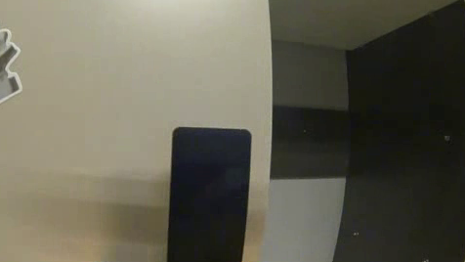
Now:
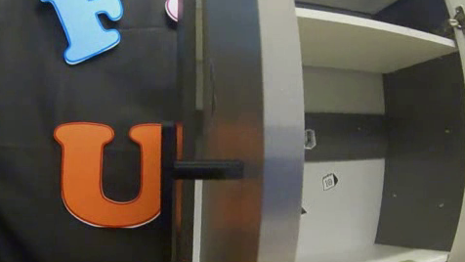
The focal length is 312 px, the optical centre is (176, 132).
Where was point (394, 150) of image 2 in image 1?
[357, 165]
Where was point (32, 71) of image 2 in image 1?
out of view
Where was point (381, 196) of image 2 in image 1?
[337, 235]
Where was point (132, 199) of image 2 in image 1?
hidden
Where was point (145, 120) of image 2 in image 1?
hidden
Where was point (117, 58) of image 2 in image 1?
hidden
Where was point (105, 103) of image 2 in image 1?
out of view
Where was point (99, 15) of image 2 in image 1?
out of view
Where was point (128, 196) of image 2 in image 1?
hidden
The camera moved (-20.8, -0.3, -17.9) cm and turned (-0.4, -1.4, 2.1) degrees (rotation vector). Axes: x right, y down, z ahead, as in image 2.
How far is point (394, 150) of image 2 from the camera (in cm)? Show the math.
In image 1: (357, 165)
Lens distortion: too large to triangulate
Depth by eye: about 58.7 cm
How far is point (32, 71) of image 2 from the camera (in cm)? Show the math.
In image 1: out of view, so can't triangulate
Depth by eye: about 71.0 cm
